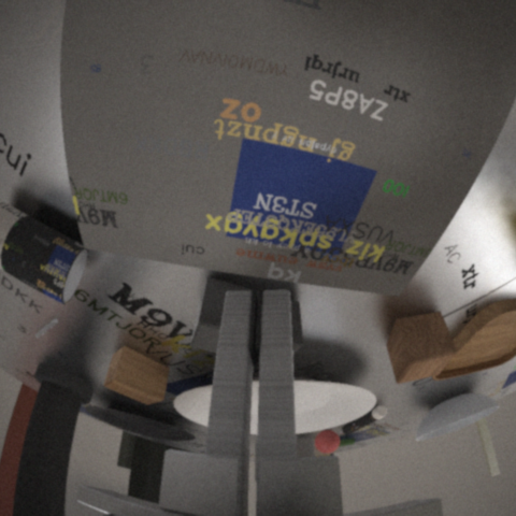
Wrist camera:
Should you shift left or right to be lined up with the plate seen at column 309, row 404?
A. right
B. left
Answer:
A
Left or right of the claw is the driver bit?
A. left
B. right
Answer:
A
Which lies nearer to the arm's fingertips, the battery or the block seen at column 137, row 376?
A. the block
B. the battery
Answer:
B
Left/right offset of the cube seen at column 419, row 346 with respect to the end effector?
A. left 3.8 inches
B. right 3.8 inches
Answer:
B
Is the spot at column 441, row 328 less than 2 inches away from the gripper tips or not?
A. No
B. Yes
Answer:
A
How far away along the pointing direction is the marker from the gripper fingertips?
A. 5.0 inches
B. 0.9 inches
C. 2.8 inches
D. 1.6 inches
Answer:
B
How far must the arm move sideways so the gripper is aligned with the marker?
A. left 5.1 inches
B. right 5.1 inches
Answer:
B
Which direction and how far sideways to align the fingertips with the tray seen at column 496, row 335?
A. right 8.9 inches
B. left 8.9 inches
Answer:
A
